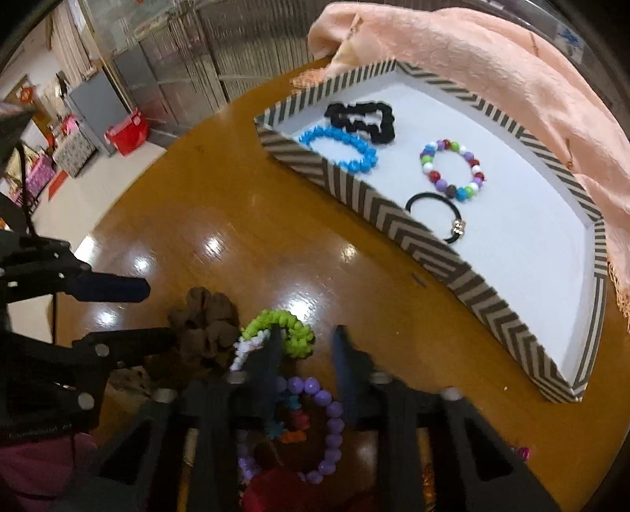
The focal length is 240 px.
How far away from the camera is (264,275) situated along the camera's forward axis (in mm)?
153

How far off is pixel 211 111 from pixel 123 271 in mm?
1395

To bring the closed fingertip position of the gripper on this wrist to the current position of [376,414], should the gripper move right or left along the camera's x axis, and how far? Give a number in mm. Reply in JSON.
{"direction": "right", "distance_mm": 21}

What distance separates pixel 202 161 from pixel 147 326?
164mm

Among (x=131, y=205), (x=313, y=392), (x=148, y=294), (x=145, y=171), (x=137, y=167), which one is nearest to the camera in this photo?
(x=313, y=392)

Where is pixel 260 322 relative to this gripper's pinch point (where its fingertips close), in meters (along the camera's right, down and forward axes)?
(-0.026, -0.007, 0.002)

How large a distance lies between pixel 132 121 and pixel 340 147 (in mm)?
2495

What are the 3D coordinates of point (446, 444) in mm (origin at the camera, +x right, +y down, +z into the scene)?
(41, 51, 47)

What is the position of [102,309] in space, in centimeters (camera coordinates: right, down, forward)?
(-18.1, 3.6, 15.7)

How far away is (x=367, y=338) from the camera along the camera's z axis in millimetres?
131

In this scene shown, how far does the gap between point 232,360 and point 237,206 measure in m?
0.11

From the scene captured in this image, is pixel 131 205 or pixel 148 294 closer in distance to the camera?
pixel 148 294

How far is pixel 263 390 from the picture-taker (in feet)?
0.23

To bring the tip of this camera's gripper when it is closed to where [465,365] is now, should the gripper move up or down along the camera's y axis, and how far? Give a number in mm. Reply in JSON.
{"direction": "down", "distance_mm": 23}

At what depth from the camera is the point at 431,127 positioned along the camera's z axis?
19.3 cm

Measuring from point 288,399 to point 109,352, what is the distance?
91 millimetres

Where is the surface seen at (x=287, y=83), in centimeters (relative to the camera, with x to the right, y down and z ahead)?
(-2.5, -26.2, 26.7)

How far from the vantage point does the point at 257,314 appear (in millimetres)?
143

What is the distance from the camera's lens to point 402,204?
0.16 meters

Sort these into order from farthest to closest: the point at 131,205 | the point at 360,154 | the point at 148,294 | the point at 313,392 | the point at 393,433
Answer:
the point at 131,205 → the point at 360,154 → the point at 148,294 → the point at 313,392 → the point at 393,433

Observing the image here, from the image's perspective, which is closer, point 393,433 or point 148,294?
point 393,433

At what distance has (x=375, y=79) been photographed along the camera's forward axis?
0.21 metres

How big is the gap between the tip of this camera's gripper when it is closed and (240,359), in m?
0.04

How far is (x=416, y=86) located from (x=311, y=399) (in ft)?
1.15

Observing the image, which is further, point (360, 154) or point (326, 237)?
point (360, 154)

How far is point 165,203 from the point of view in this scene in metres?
0.19

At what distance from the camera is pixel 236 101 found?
10.19 inches
